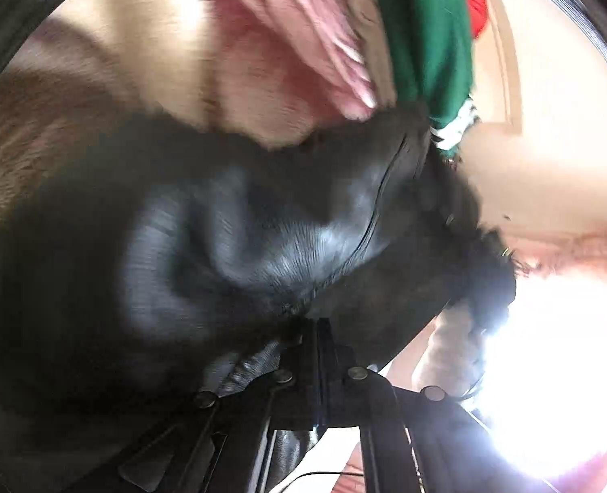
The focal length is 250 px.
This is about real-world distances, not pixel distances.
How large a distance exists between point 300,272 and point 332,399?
0.207ft

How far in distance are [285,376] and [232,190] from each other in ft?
0.229

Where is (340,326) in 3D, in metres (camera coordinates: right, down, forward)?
(0.020, 0.044, 0.132)

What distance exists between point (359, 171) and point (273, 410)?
0.108 meters

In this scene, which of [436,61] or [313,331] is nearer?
[313,331]

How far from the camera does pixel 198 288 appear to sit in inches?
3.69

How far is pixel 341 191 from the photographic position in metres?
0.114

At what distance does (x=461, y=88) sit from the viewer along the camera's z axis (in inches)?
8.63

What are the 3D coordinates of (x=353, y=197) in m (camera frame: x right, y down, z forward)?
(0.024, -0.024, 0.118)

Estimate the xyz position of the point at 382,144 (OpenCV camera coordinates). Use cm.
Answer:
(4.2, -5.6, 12.2)

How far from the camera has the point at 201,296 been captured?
3.73 inches

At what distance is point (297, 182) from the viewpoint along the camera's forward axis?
0.109 meters

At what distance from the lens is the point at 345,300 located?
0.137 meters

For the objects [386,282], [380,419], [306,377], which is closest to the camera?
[380,419]

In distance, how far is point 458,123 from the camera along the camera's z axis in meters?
0.254

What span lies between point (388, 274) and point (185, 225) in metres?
0.118

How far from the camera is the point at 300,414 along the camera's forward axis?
0.193 feet

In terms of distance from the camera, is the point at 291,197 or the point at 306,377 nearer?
the point at 306,377

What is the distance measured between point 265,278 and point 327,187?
0.050 meters

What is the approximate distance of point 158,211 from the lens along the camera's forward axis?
0.076 metres

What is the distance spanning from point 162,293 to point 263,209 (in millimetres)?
53

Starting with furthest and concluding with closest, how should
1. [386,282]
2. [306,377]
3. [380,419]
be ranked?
[386,282], [306,377], [380,419]

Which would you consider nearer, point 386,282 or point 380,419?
point 380,419
